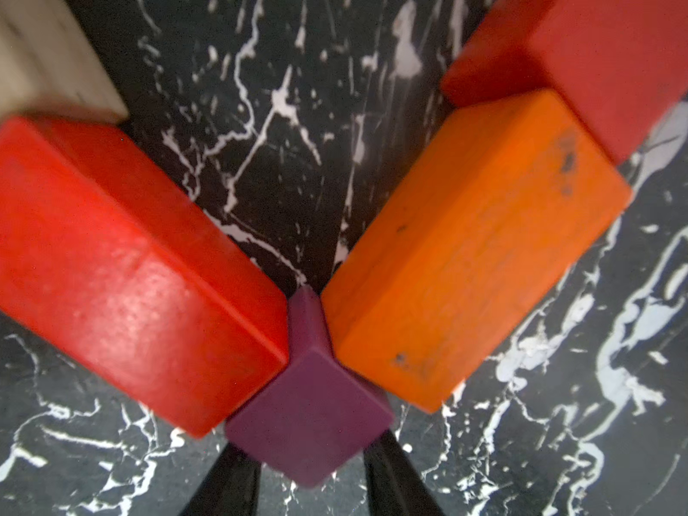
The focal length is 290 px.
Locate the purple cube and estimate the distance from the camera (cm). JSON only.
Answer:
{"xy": [310, 416], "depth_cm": 6.3}

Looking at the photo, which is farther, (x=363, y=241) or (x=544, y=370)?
(x=544, y=370)

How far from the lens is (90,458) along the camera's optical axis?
0.091 m

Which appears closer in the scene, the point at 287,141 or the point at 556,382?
the point at 287,141

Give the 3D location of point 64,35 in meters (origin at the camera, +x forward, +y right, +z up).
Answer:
(0.050, -0.053, 0.039)

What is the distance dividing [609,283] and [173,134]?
143 millimetres

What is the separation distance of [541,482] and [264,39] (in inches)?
7.53

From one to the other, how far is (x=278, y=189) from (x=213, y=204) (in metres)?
0.018

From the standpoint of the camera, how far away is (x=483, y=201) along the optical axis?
0.177 ft

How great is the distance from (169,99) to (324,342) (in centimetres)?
6.4

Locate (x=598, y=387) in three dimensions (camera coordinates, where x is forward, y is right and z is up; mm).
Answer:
(124, 100, -48)

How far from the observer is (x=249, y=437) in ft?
0.206

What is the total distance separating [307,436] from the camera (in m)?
0.065

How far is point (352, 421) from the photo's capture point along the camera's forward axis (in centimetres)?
6.5

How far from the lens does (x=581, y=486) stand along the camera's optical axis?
0.144 metres

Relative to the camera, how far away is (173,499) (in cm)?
6.4

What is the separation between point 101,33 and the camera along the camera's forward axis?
0.059 meters

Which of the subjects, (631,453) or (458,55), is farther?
(631,453)
